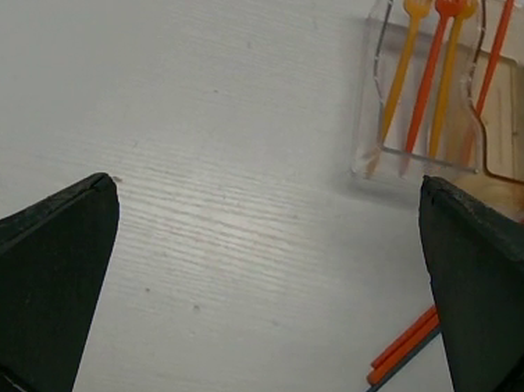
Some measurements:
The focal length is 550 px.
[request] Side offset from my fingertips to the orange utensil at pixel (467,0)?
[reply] Right: 0.151 m.
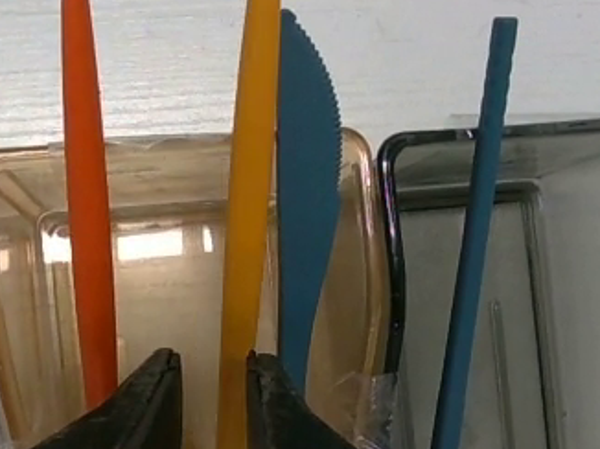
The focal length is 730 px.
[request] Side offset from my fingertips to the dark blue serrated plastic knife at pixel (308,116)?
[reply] Right: 0.019 m.
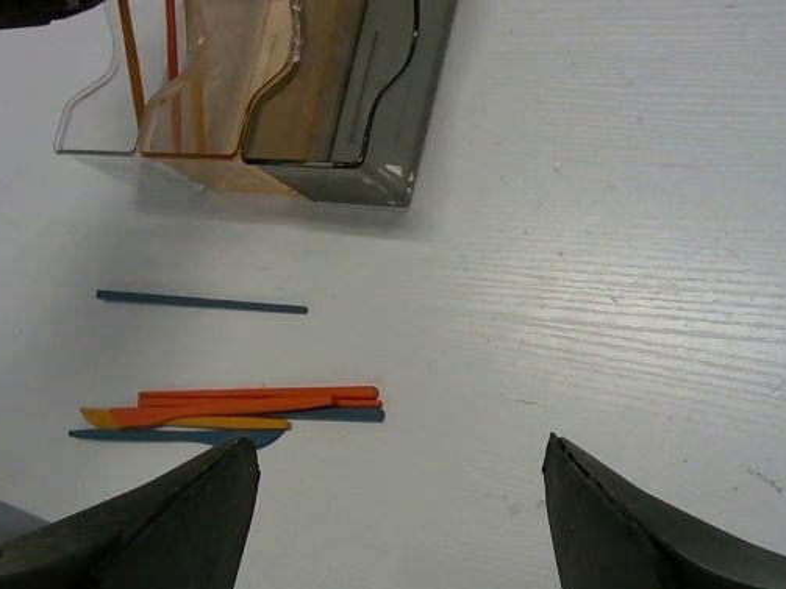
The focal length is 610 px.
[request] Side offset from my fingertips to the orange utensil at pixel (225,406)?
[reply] Left: 0.123 m.
